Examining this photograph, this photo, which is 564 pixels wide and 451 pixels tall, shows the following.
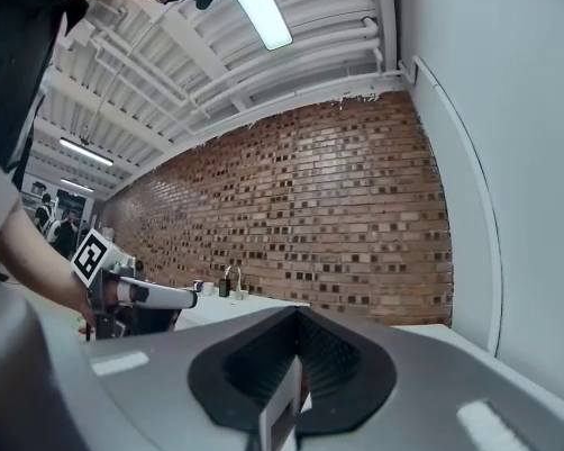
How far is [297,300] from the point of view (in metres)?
1.020

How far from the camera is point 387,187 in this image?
0.916 m

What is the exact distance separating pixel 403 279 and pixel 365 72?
189.1cm

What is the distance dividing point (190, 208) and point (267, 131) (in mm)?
1127

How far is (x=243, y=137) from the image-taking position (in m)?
1.619

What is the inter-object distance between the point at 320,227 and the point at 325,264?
23.5 cm

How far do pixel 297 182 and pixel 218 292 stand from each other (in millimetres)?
992

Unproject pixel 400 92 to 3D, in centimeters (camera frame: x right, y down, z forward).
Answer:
(95.3, -110.7, 98.5)

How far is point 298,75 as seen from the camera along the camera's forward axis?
143.8 cm

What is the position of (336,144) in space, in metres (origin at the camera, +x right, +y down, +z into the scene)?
(0.392, -0.598, 1.136)

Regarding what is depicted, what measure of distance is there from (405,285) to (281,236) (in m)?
0.821

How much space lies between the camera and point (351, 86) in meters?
1.163

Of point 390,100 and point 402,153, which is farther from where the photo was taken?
point 390,100

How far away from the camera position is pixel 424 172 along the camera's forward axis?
32.36 inches

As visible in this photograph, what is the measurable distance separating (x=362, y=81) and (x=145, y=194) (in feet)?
11.195

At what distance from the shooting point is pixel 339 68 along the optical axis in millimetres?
1263

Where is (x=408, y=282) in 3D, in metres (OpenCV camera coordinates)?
(0.681, 0.319, 0.757)

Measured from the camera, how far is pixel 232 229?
1.386 meters

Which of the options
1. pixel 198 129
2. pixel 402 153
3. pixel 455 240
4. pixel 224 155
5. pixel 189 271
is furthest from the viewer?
pixel 198 129

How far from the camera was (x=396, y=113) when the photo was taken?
97.4 cm

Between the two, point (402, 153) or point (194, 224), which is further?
point (194, 224)

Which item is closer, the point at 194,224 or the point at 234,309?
the point at 234,309

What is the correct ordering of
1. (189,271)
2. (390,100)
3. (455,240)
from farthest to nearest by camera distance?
(189,271), (390,100), (455,240)
